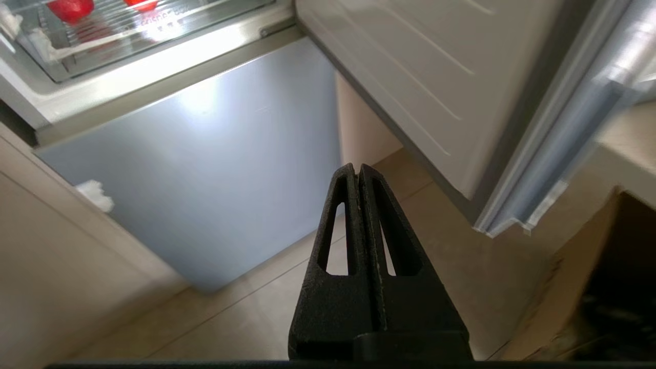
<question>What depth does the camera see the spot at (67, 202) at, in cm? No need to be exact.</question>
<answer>Depth: 75 centimeters.</answer>
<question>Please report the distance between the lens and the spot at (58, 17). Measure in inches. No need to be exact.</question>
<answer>25 inches.</answer>
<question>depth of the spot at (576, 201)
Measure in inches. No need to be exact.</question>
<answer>The depth is 51 inches.</answer>
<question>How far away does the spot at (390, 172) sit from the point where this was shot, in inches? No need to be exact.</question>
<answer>57 inches from the camera.</answer>
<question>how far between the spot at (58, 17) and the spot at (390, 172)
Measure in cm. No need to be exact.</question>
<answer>It's about 116 centimeters.</answer>
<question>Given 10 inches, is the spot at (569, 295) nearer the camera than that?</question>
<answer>no</answer>
